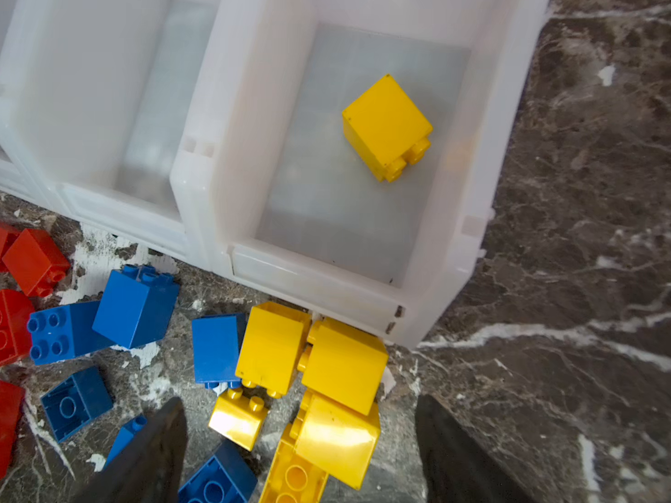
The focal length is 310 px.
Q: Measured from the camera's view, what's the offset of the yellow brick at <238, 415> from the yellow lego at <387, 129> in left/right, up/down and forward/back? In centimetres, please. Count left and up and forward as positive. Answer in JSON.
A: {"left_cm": 8.5, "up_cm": -15.7, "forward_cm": 2.6}
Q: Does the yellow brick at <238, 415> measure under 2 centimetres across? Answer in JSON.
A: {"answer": false}
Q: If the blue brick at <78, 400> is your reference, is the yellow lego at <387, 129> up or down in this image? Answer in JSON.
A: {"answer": "up"}
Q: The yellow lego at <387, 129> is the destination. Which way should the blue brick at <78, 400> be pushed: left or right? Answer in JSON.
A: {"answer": "right"}
